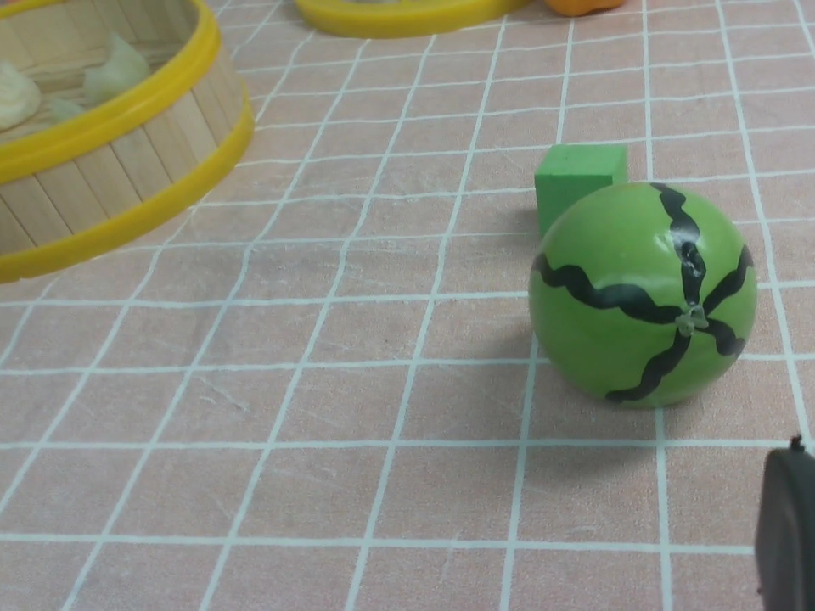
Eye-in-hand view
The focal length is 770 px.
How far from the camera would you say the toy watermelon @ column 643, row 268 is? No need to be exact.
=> around 24 cm
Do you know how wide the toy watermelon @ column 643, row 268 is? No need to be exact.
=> around 7 cm
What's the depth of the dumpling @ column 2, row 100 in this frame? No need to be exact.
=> around 45 cm
